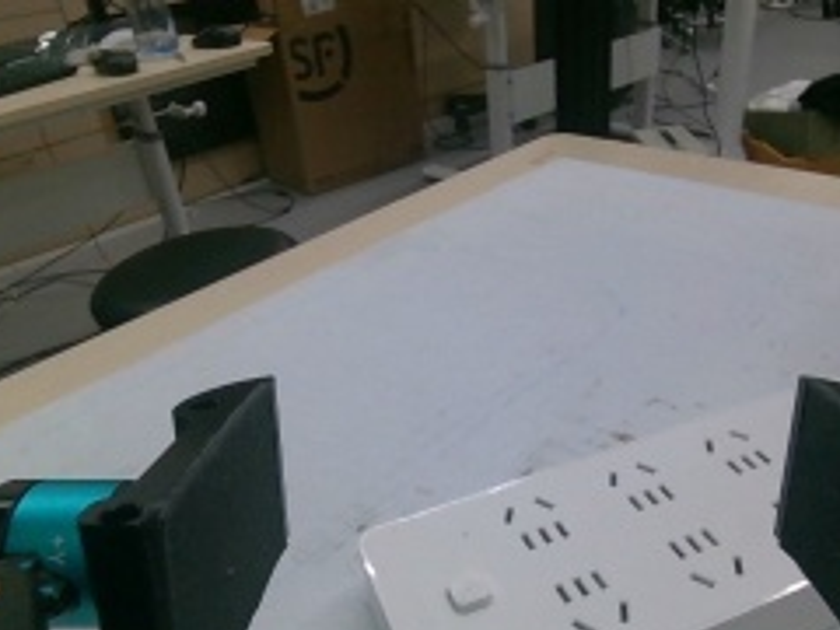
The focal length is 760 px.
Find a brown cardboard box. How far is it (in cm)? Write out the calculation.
Position in the image: (334, 89)
Edge pixels: (253, 102), (416, 80)
Apparent size = √((416 − 253)² + (102 − 80)²) = 164 px
Physical size ≈ 58.5 cm
Distance = focal length × physical size / apparent size = 760 × 58.5 / 164 = 271.1 cm
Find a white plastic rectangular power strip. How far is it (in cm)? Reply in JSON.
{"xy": [593, 586], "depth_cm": 24.0}
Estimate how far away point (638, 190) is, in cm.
59.4
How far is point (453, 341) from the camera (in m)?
0.43
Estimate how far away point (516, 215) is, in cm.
56.9
